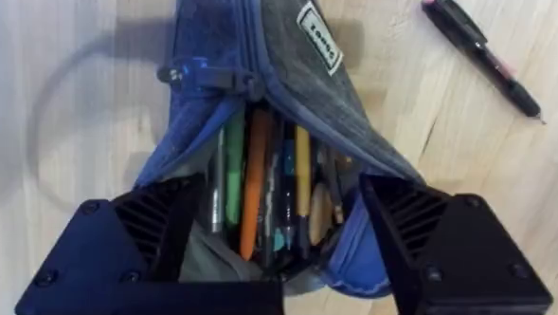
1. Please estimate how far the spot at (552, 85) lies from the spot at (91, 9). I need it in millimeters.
About 330 mm apart.
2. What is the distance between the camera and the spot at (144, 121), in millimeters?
Depth: 231 mm.
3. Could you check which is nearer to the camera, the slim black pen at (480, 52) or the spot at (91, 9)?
Should be the spot at (91, 9).
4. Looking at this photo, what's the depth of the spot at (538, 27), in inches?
I'd estimate 9.7 in.
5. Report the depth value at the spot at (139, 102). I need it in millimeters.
225 mm or so.
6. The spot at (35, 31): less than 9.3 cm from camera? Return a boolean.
false
